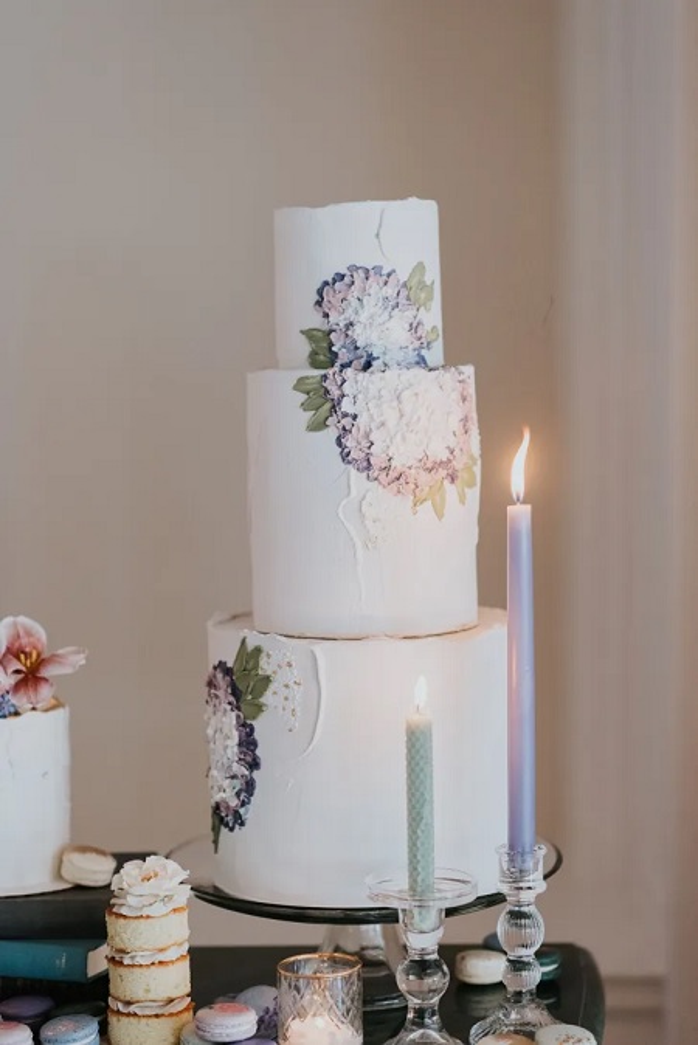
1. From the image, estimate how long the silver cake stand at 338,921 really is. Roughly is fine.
0.3 m
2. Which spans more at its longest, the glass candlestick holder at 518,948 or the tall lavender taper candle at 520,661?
The tall lavender taper candle
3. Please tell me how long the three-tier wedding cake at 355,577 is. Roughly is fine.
0.5 m
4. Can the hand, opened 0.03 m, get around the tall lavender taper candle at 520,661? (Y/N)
Y
